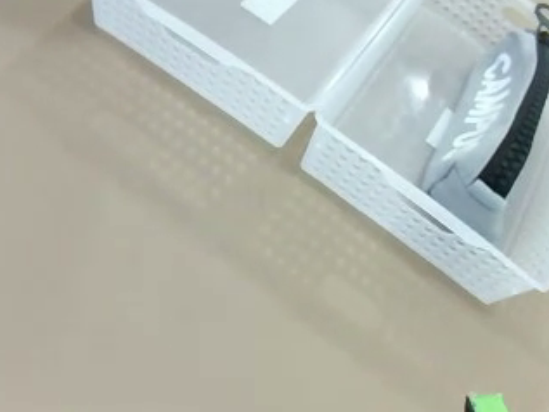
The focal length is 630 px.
From the lens, pixel (130, 167) is about 46.3 centimetres away.
By my estimate, pixel (177, 364) is 40.9 centimetres from the camera.
Looking through the camera, pixel (83, 151) is about 45.8 centimetres away.
